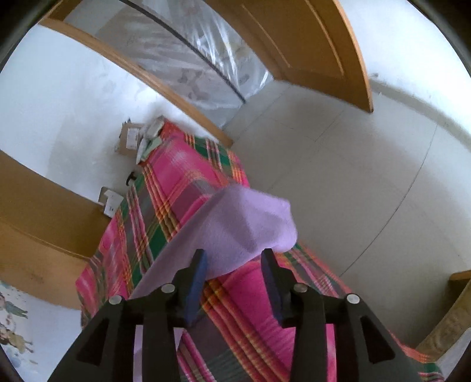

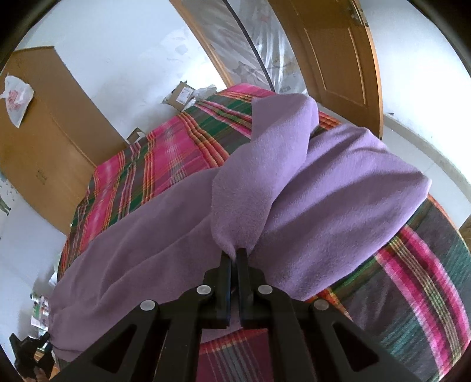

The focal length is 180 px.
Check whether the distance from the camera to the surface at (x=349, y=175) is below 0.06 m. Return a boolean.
false
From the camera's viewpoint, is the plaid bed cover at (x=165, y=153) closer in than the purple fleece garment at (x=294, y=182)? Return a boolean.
false
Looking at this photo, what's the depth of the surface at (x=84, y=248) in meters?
about 0.321 m
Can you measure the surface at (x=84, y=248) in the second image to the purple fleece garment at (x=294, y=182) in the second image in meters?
about 0.468 m
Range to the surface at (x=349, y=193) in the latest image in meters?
about 0.118 m
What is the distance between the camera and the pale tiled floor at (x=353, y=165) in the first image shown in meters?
about 0.751 m
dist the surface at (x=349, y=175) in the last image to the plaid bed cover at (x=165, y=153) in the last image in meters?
about 0.358 m
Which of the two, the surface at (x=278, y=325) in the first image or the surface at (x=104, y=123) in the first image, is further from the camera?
the surface at (x=104, y=123) in the first image
